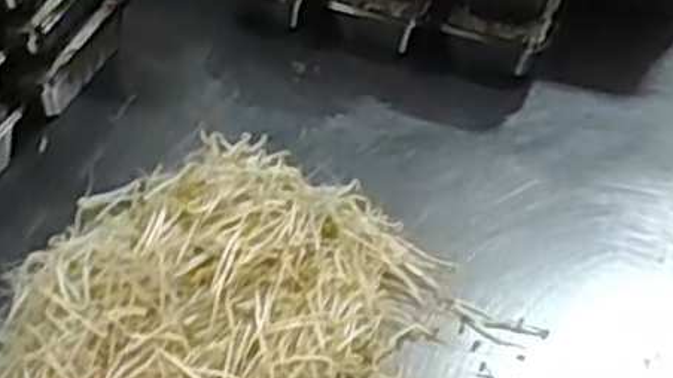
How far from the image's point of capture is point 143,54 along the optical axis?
0.985 metres

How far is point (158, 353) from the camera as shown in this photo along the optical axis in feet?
2.156

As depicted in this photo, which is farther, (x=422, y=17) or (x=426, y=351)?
(x=422, y=17)

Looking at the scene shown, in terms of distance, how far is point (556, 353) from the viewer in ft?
2.412

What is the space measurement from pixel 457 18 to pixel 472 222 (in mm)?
231

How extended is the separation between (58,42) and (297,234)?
33.7 cm

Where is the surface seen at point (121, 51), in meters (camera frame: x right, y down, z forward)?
(-0.224, -0.144, 0.984)

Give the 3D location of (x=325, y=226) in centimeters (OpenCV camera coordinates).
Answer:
(-0.8, 3.0, 76.8)

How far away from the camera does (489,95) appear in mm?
981

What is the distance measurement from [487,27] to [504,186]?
0.173 meters

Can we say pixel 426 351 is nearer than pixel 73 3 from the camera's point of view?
Yes

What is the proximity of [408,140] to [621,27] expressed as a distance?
35.3 centimetres

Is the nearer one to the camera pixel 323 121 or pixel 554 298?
pixel 554 298

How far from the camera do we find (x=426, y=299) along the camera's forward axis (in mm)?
776

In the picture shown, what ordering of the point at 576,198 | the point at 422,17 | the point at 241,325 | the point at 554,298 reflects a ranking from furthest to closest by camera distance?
1. the point at 422,17
2. the point at 576,198
3. the point at 554,298
4. the point at 241,325

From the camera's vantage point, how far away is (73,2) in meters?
0.908

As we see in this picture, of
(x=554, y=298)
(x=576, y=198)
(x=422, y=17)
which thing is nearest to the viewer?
(x=554, y=298)

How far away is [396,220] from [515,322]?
14.1 centimetres

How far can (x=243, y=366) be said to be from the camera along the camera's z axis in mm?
676

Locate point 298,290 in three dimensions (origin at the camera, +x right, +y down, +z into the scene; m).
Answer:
(-0.027, 0.075, 0.703)

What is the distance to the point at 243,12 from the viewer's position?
3.382ft

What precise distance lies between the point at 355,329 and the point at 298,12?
40.9 cm

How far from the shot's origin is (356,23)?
38.28 inches
